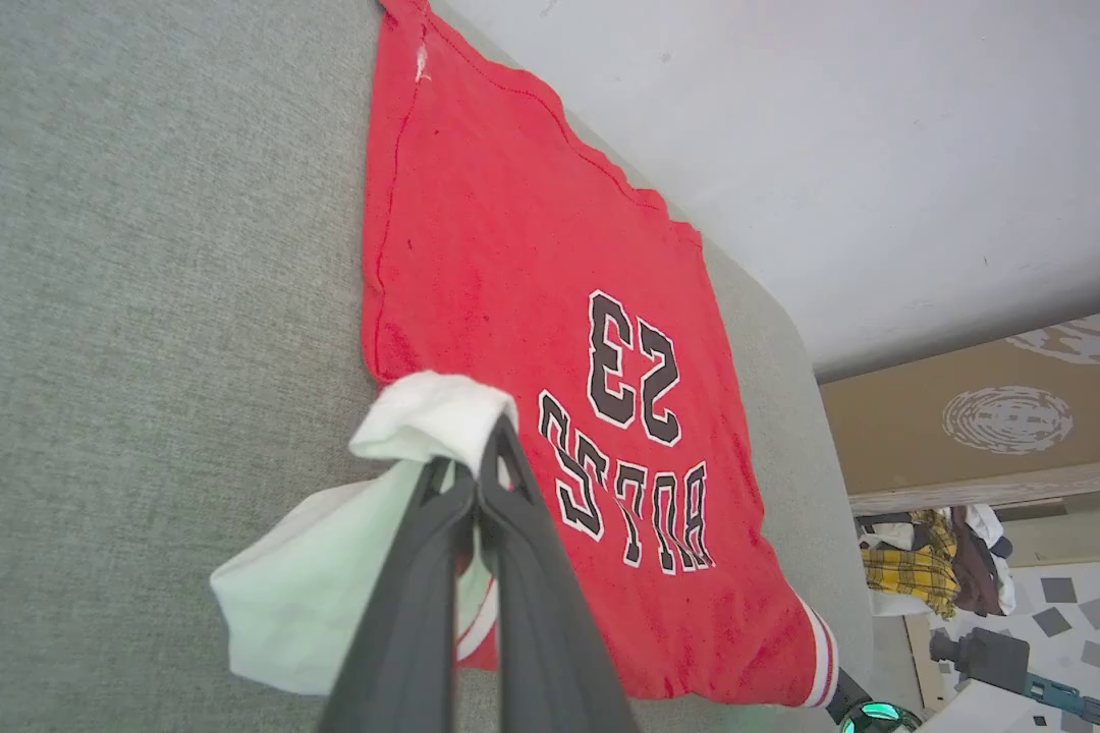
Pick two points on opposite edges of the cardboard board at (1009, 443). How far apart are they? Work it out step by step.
Actual size ≈ 27.4 cm
Edge pixels: (984, 344), (1023, 499)
Size in pixels = sqrt((1023 - 984)^2 + (499 - 344)^2) = 160 px
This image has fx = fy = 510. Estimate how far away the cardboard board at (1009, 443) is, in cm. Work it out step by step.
Depth = focal length * actual size / size in pixels = 510 * 27.4 / 160 = 87.3 cm
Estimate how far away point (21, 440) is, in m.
0.121
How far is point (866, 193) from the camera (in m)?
0.663
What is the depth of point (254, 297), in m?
0.166
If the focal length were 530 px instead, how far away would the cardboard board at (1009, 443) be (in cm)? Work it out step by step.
Depth = focal length * actual size / size in pixels = 530 * 27.4 / 160 = 90.8 cm
